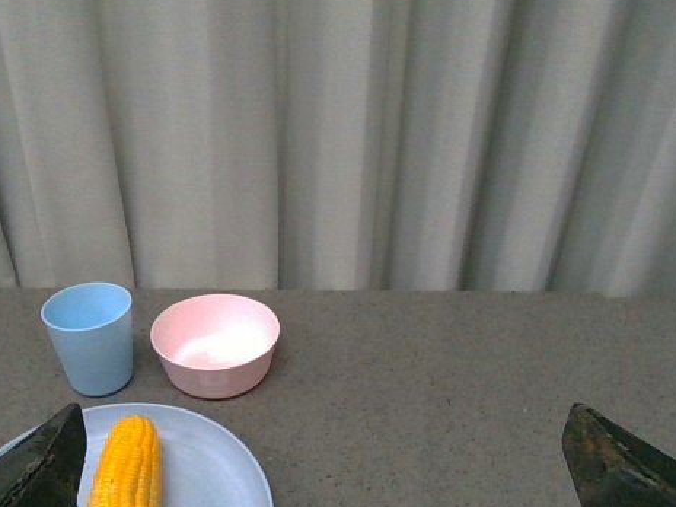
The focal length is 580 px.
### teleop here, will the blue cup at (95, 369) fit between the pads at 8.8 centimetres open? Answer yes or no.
yes

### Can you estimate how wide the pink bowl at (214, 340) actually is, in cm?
approximately 11.3 centimetres

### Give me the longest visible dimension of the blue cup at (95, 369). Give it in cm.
approximately 10.3 centimetres

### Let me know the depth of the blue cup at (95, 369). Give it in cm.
approximately 50.7 centimetres

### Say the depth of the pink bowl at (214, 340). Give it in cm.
approximately 59.1 centimetres

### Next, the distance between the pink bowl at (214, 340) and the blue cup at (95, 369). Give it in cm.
approximately 13.0 centimetres

